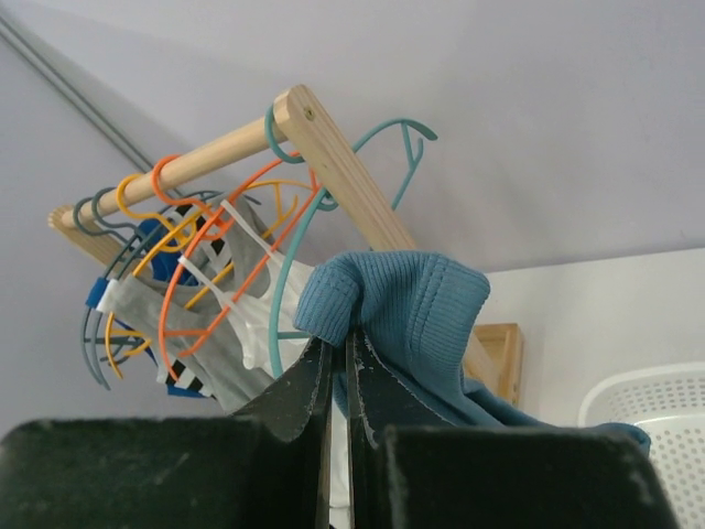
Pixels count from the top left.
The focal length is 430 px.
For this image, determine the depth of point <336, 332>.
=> 12.2 cm
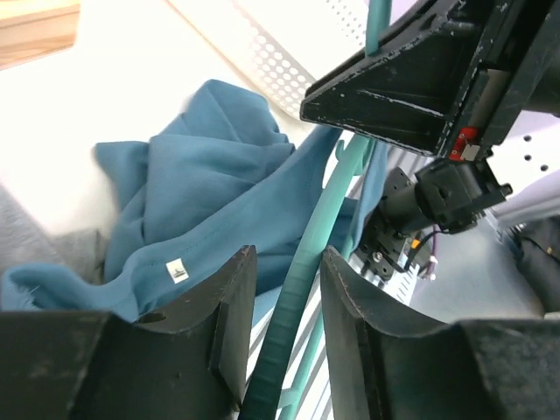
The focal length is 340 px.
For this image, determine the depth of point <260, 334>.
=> 31.0 cm
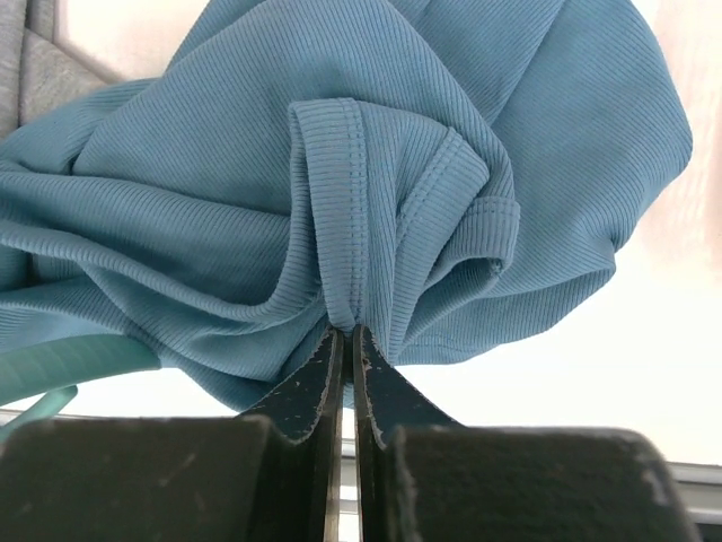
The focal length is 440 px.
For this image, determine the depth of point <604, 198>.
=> 15.9 cm
